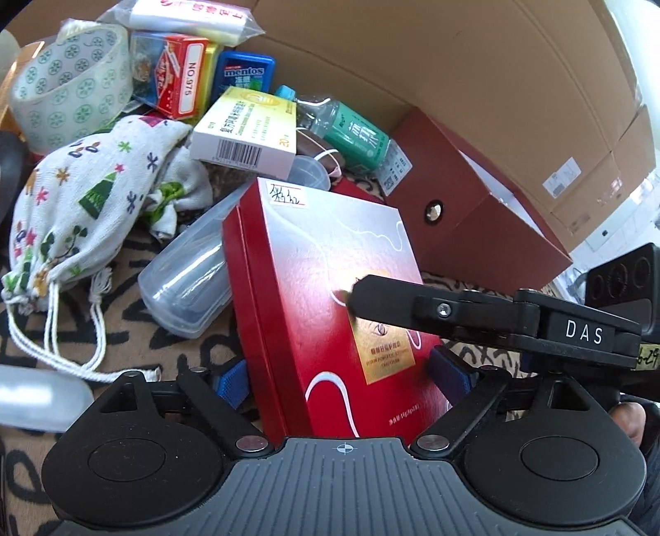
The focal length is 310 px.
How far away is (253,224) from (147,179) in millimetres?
83

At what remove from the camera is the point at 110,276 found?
0.430ft

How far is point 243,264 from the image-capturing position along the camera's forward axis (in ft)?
0.40

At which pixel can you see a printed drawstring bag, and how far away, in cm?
(83, 197), 9.9 cm

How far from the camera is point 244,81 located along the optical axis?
0.23 meters

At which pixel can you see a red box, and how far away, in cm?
[330, 297], 12.1 cm

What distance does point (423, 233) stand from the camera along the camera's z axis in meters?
0.30

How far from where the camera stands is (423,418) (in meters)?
0.13

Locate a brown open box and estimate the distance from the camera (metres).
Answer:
(474, 205), 0.246 metres

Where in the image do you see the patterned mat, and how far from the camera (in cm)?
(123, 263), 14.7 cm

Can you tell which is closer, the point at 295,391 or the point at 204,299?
the point at 295,391

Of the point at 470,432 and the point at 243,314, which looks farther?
the point at 243,314

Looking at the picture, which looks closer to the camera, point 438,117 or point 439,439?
point 439,439

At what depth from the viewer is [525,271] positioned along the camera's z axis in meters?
0.36

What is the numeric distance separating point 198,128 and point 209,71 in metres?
0.07

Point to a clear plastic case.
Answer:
[185, 281]

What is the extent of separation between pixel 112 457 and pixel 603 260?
59.08 inches

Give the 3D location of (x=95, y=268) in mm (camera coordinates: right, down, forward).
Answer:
(-122, -6, 116)

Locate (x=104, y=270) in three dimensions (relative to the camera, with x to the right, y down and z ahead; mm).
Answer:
(-125, -5, 126)

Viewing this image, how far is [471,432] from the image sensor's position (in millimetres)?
65

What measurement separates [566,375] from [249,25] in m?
0.29

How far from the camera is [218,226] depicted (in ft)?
0.52
